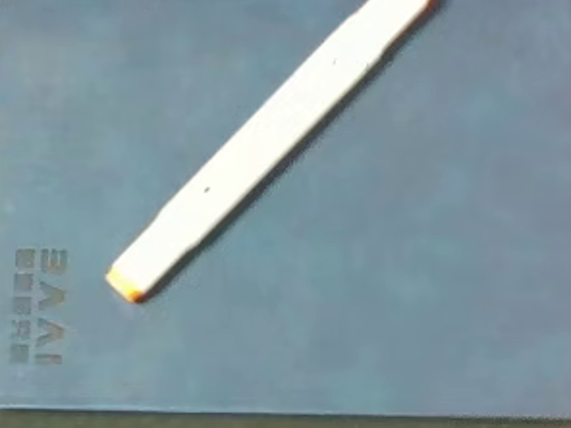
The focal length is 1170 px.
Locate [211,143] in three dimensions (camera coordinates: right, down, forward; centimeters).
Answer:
(-2.6, -2.4, 40.8)

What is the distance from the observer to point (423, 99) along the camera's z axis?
415mm

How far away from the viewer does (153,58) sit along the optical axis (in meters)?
0.42

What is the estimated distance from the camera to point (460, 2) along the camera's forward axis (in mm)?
425

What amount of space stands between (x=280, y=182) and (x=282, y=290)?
3.8 centimetres

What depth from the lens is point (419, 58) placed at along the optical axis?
41.9cm

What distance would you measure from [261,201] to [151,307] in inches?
2.08

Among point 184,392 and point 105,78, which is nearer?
point 184,392

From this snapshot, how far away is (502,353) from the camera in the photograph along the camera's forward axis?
1.304ft

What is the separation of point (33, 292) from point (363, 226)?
0.12 m

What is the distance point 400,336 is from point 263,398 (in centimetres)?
5.1

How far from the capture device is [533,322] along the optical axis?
400 millimetres

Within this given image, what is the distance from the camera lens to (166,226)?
389 mm

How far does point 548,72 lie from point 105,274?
0.17 metres

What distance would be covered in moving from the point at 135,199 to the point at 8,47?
2.86 inches

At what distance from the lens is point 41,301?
1.288ft

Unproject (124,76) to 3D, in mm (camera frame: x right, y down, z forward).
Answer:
(-57, -49, 414)

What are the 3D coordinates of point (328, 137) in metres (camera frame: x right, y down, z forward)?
(0.015, -0.026, 0.410)

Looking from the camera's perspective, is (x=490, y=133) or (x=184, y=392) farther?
(x=490, y=133)

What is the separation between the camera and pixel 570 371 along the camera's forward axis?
1.306ft
